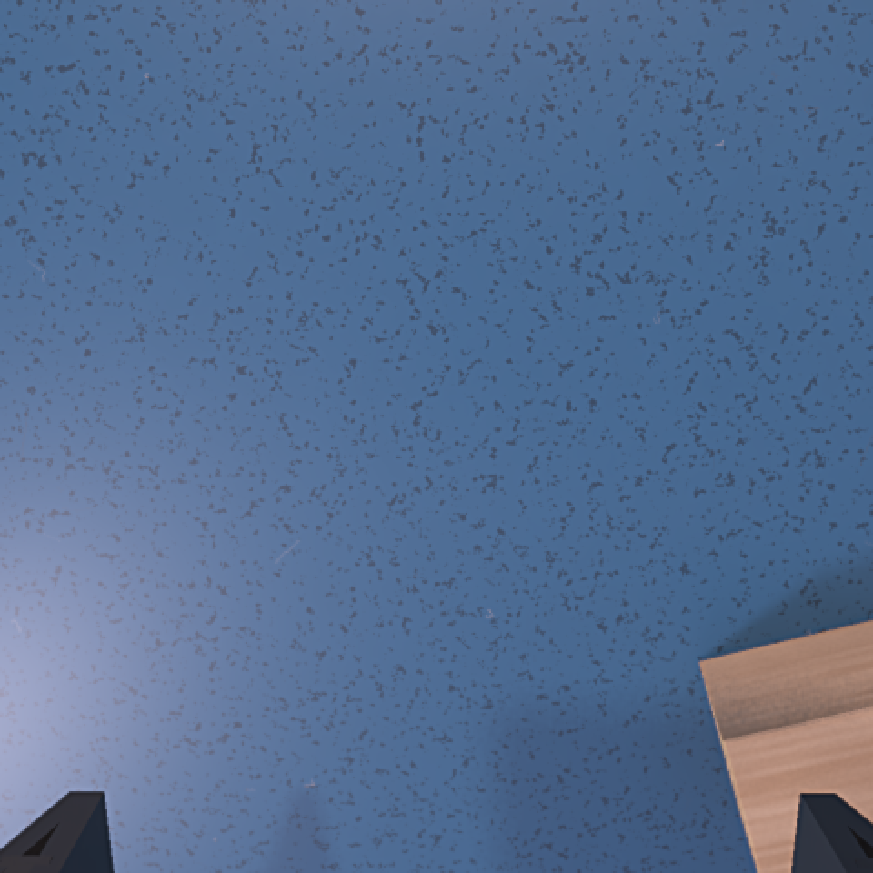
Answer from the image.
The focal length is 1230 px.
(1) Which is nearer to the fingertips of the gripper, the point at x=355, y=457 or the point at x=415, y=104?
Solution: point at x=355, y=457
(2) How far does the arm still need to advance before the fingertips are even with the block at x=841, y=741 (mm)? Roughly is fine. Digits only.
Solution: 82
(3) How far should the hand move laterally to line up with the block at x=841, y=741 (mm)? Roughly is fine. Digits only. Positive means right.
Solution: +76
